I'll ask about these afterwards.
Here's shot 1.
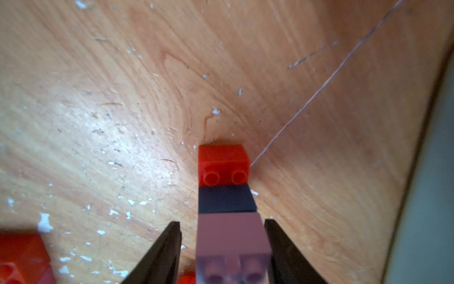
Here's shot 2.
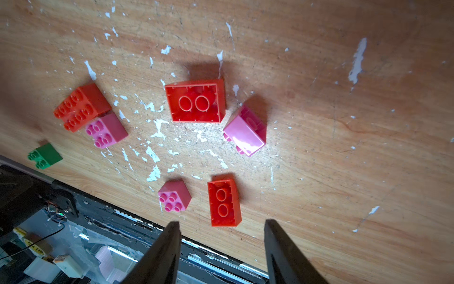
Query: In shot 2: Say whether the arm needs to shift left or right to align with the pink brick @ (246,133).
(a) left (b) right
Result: b
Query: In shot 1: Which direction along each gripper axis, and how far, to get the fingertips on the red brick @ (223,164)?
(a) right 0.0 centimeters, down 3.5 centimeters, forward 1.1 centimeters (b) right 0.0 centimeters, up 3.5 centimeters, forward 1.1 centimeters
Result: b
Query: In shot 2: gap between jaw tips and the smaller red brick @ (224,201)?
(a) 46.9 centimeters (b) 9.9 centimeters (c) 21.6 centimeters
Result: b
